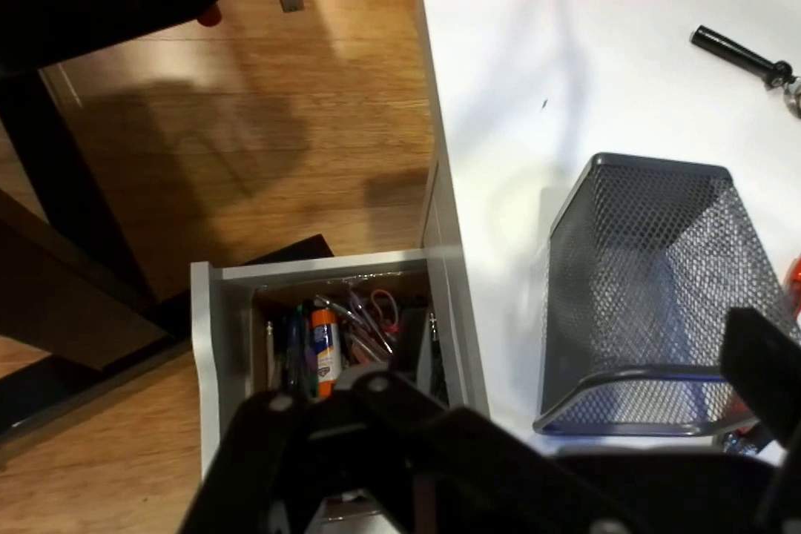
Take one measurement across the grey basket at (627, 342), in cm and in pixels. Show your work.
True span ≈ 13.6 cm
Edges: (666, 434), (689, 163)
Apparent span = sqrt((689 - 666)^2 + (434 - 163)^2) = 272 px
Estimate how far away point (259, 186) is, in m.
1.087
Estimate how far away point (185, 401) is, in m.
0.933
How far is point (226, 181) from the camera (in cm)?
107.9
